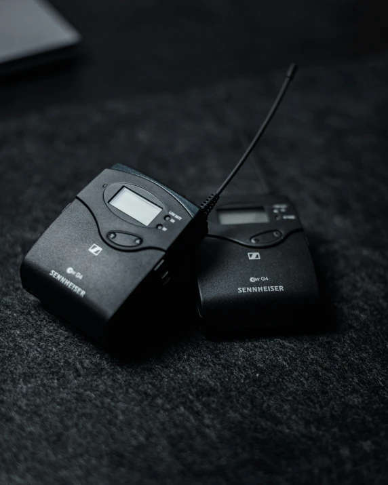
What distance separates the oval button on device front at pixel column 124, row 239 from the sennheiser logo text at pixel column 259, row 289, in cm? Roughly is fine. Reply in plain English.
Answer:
As the crow flies, the oval button on device front at pixel column 124, row 239 to the sennheiser logo text at pixel column 259, row 289 is 7 cm.
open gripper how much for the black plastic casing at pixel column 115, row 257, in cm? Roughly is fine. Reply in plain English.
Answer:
From the image, the width of the black plastic casing at pixel column 115, row 257 is estimated at 7 cm.
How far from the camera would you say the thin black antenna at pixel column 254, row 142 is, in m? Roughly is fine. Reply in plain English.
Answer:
The estimated depth of the thin black antenna at pixel column 254, row 142 from the camera is 0.47 m.
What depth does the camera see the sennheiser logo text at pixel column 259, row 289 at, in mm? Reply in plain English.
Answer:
The z-distance from the camera to the sennheiser logo text at pixel column 259, row 289 is 437 mm.
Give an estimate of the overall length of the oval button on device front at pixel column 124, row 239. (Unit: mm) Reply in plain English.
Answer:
Judging from the image, the oval button on device front at pixel column 124, row 239 is about 18 mm long.
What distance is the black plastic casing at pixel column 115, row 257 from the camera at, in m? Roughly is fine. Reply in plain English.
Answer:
From the viewpoint of this photo, the black plastic casing at pixel column 115, row 257 is 0.42 m away.
